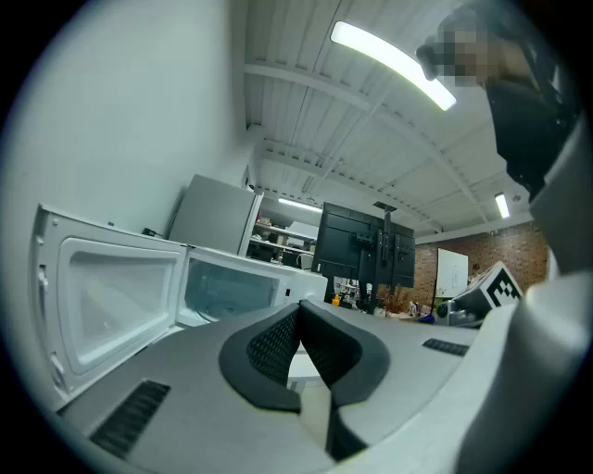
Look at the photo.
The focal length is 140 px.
The camera's distance to the surface at (364, 192) comes out to 2.83 m.
Along the camera's viewing axis, the surface at (350, 163) is 2.33 m out.
Measured from the camera, the surface at (391, 168) is 2.15 m away.
Relative to the camera, the surface at (358, 240) sits at a depth of 1.23 m.
The surface at (348, 213) is at a depth of 1.37 m.
Seen from the camera, the surface at (237, 212) lies at a depth of 0.95 m.
The range from the camera to the surface at (428, 218) is 3.24 m.
